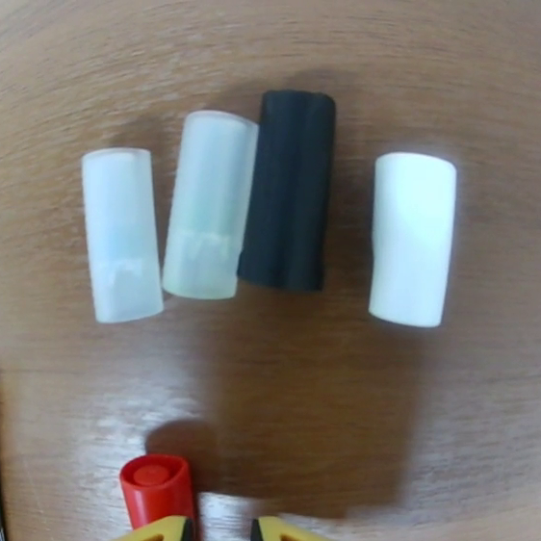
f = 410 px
Q: Scanning the photo from the right edge inward, does the red cap located at (157, 488) show up earlier than the fitted white cap located at (414, 208)?
A: no
Q: Trimming a strip off just one side edge, which side, right or left, would you crop to cut out the fitted white cap located at (414, 208) but keep the black cap located at (280, 257)?
A: right
Q: Sliding the black cap located at (280, 257) away from the red cap located at (157, 488)? Push it right or left, as the camera sees it?
A: right
